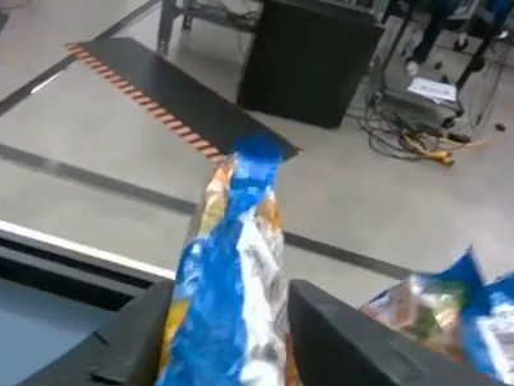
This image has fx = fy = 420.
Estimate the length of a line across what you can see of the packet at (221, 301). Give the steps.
Real size ≈ 2.4 cm
Edge pixels: (173, 301), (284, 303)
Size in pixels = √((284 − 173)² + (303 − 301)²) = 111 px
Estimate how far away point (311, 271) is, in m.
1.558
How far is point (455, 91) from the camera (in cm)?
280.9
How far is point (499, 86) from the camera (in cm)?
339.7
